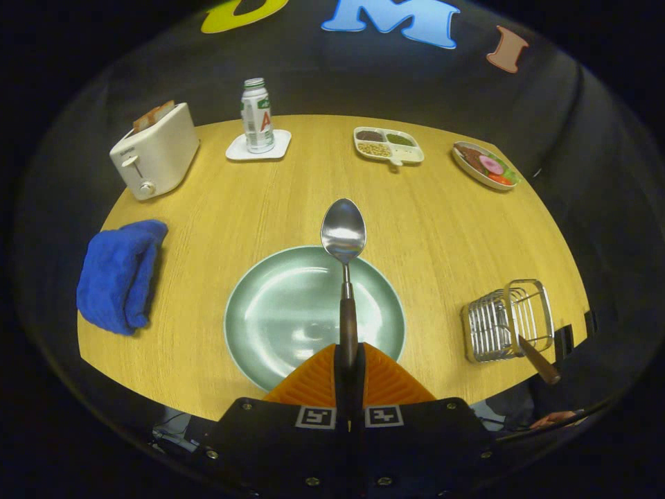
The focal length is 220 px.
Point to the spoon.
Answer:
(345, 238)

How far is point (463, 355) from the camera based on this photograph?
0.225 meters

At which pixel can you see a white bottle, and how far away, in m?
(258,115), 0.304 m

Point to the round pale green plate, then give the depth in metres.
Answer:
(291,312), 0.245 metres

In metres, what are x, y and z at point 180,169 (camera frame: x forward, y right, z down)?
(0.312, -0.285, -0.168)

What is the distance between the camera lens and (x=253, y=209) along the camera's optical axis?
0.322m

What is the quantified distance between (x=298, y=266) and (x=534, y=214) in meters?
0.619

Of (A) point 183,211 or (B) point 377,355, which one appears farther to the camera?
(A) point 183,211

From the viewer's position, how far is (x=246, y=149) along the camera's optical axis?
395 mm

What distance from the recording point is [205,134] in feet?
1.479

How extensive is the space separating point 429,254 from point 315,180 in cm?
23.9

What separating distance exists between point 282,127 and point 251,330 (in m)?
0.535

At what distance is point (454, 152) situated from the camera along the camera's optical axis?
1.569 feet

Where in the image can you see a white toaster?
(154, 152)

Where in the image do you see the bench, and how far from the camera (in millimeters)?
(429, 215), 362 millimeters

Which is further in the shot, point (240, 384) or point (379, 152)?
point (379, 152)

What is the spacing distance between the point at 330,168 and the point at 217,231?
24.3cm

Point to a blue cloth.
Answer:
(118, 274)

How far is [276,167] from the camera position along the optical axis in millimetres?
383

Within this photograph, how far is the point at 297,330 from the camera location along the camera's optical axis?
0.770 feet

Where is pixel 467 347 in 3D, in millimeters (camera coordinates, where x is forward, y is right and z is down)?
(226, 174, 149)

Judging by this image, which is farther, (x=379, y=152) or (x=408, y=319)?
(x=379, y=152)

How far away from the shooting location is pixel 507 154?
66.5 centimetres
